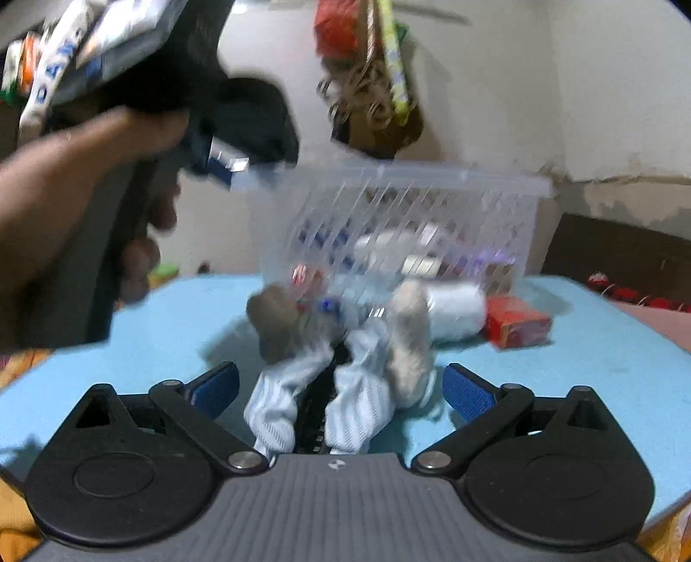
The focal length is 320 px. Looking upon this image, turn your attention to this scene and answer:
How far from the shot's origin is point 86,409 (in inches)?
2.51

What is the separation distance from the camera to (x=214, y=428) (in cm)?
6.8

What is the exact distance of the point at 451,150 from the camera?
1099 mm

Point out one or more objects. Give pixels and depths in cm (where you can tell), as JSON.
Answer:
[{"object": "tabletop", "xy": [582, 381]}, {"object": "red box", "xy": [516, 324], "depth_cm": 21.2}, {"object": "striped socks", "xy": [345, 389], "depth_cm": 11.3}]

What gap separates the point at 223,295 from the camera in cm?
37.5

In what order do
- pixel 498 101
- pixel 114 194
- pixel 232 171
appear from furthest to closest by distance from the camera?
pixel 498 101 → pixel 232 171 → pixel 114 194

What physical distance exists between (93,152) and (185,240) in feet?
3.780

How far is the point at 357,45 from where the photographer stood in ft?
2.625

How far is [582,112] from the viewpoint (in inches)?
36.27

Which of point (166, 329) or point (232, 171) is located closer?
point (232, 171)

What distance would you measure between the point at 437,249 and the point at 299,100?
3.364 feet

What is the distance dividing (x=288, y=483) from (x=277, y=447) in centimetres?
4.6

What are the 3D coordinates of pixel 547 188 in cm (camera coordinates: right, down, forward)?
(18.1, -8.9, 23.2)

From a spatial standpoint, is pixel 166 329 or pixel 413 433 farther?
pixel 166 329

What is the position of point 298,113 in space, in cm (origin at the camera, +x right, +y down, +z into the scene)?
(-15.5, -63.3, 102.2)

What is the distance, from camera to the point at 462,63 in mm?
987

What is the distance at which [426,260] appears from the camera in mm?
251

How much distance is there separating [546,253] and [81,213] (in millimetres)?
1511
